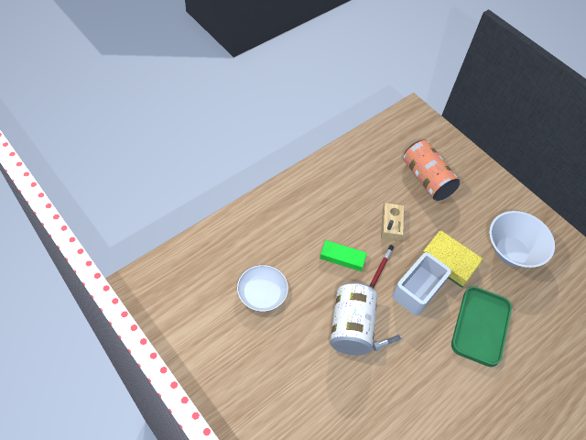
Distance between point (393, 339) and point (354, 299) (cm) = 10.9
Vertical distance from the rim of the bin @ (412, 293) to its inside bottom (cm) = 4.3
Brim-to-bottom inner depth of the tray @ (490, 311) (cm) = 1.0
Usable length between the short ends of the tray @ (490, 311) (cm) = 13.6
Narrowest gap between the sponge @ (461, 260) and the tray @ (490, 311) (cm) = 0.9
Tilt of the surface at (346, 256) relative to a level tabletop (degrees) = 1
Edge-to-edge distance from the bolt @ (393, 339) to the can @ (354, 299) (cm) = 1.0
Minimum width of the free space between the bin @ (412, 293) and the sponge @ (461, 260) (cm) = 0.9
